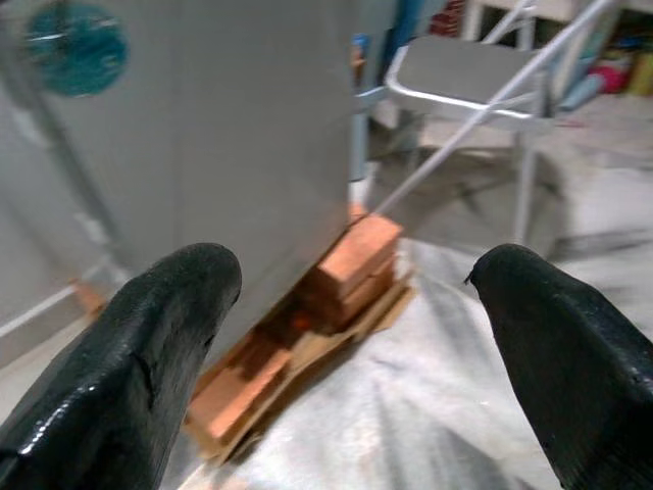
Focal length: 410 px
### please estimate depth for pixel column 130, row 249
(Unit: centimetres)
Around 43.8 centimetres.

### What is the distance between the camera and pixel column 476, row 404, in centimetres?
Looks like 82.0 centimetres.

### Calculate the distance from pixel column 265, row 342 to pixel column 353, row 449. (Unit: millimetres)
It's about 262 millimetres.

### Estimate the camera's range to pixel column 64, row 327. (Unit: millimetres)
It's 943 millimetres away.

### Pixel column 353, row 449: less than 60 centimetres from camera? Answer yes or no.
no

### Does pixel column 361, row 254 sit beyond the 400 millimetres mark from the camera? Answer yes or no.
yes

